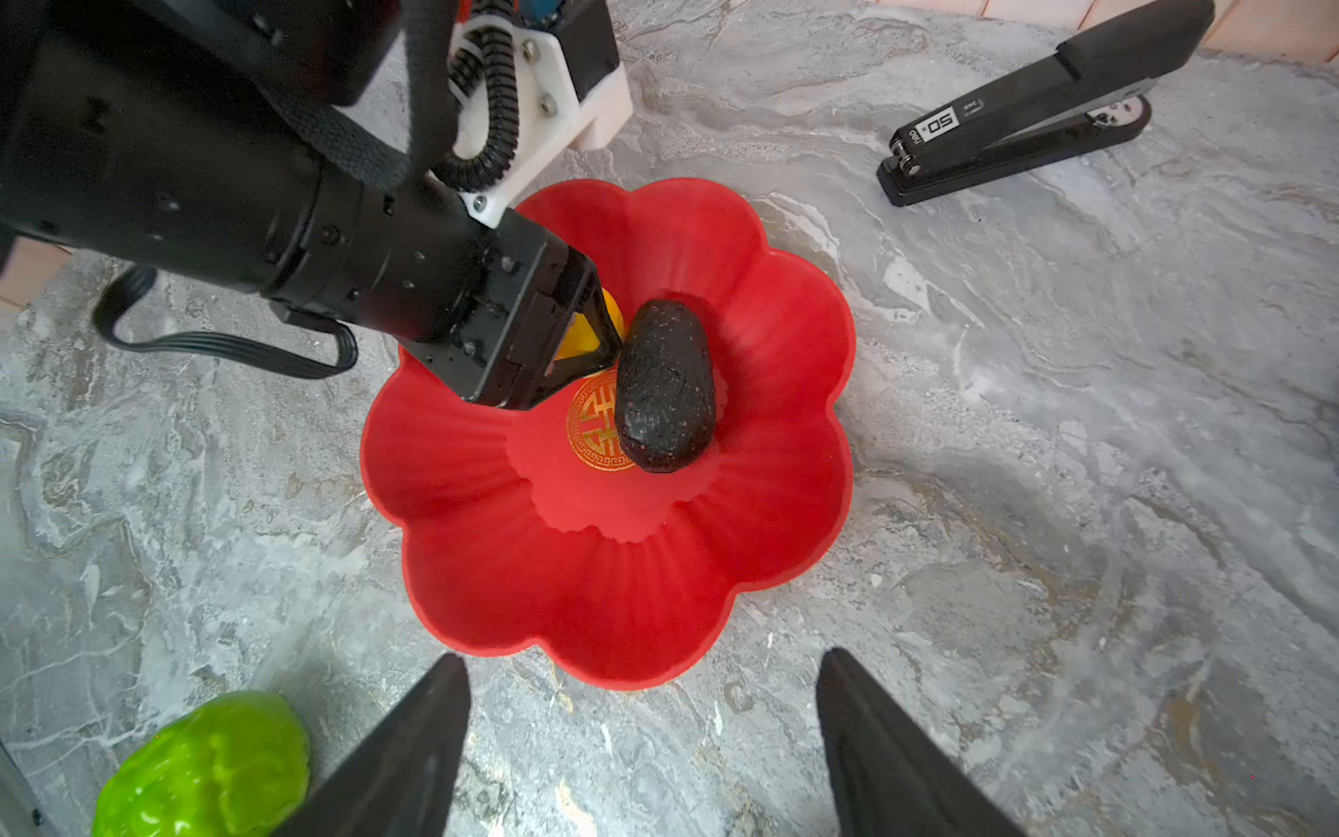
Question: Is it accurate to tell a viewer of this photo that the black stapler seen at (1067, 106) sits on the left side of the dark avocado-like fruit seen at (667, 388)?
Answer: No.

Question: In which direction, leftward or rightward from the camera, would a sideways sweep of the black stapler seen at (1067, 106) bring it into contact with the gold emblem seen at (593, 437)?
Answer: Leftward.

Question: If you spun the picture half a turn, which of the black stapler seen at (1067, 106) or the dark avocado-like fruit seen at (667, 388) would sit higher in the frame?
Answer: The dark avocado-like fruit.

